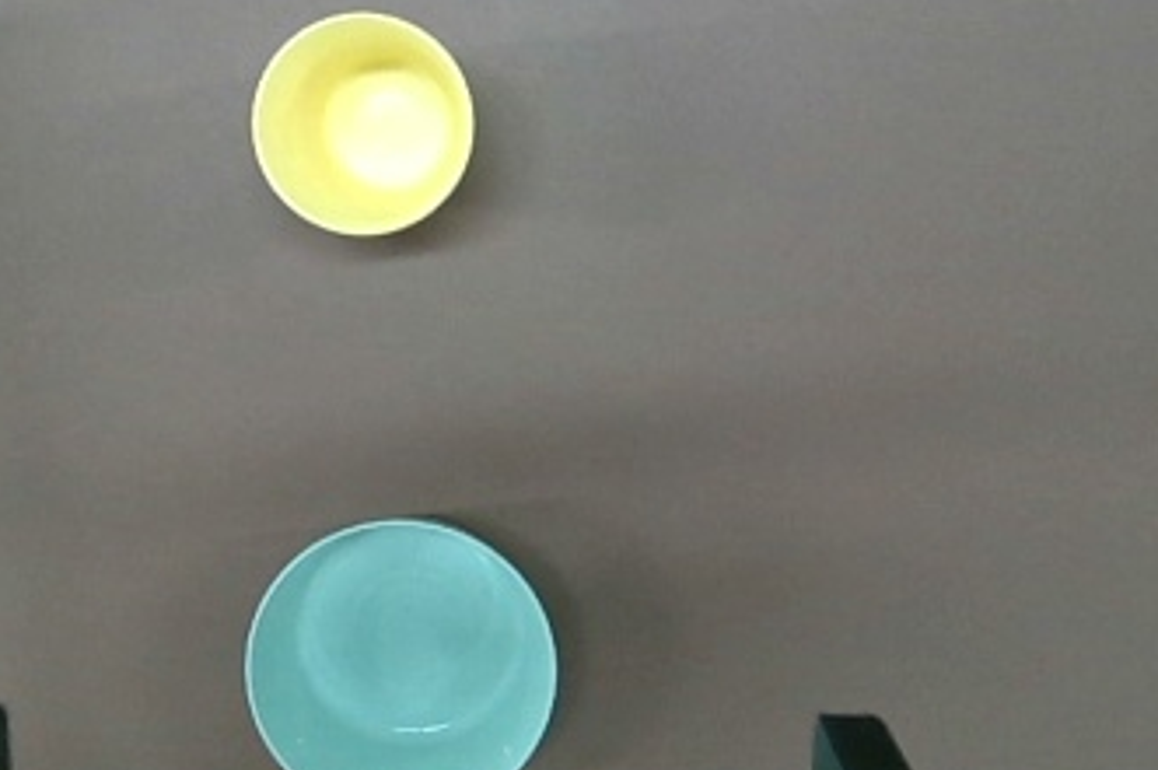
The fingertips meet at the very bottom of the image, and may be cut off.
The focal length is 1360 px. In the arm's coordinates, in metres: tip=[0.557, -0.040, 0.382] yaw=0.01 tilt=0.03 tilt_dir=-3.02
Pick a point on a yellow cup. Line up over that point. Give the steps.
Yellow cup: at (365, 120)
Going straight down, the gripper lands at: (506, 288)
Gap right in the image: about -0.054 m
Gap up in the image: about 0.069 m
Image right, in the arm's axes = (cos(yaw), sin(yaw)) = (cos(0.01), sin(0.01)) = (1.000, 0.010)
Image up, in the arm's axes = (-sin(yaw), cos(yaw)) = (-0.010, 1.000)
Move = gap right * image right + gap up * image up = -0.054 * (1.000, 0.010) + 0.069 * (-0.010, 1.000) = (-0.055, 0.068) m
Goal = tip + move = (0.557, -0.040) + (-0.055, 0.068) = (0.502, 0.028) m
Distance to move = sqrt((-0.055)^2 + 0.068^2) = 0.087 m
Lined up before moving (within 0.02 m)? 0.087 >= 0.02, so no
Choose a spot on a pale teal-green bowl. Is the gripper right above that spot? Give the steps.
Pale teal-green bowl: at (404, 645)
Going straight down, the gripper lands at: (506, 288)
Gap right in the image: about -0.045 m
Gap up in the image: about -0.151 m
Image right, in the arm's axes = (cos(yaw), sin(yaw)) = (cos(0.01), sin(0.01)) = (1.000, 0.010)
Image up, in the arm's axes = (-sin(yaw), cos(yaw)) = (-0.010, 1.000)
Move = gap right * image right + gap up * image up = -0.045 * (1.000, 0.010) + (-0.151) * (-0.010, 1.000) = (-0.043, -0.151) m
Goal = tip + move = (0.557, -0.040) + (-0.043, -0.151) = (0.514, -0.191) m
Distance to move = sqrt((-0.043)^2 + (-0.151)^2) = 0.157 m
Lined up (within 0.02 m)? 0.157 >= 0.02, so no
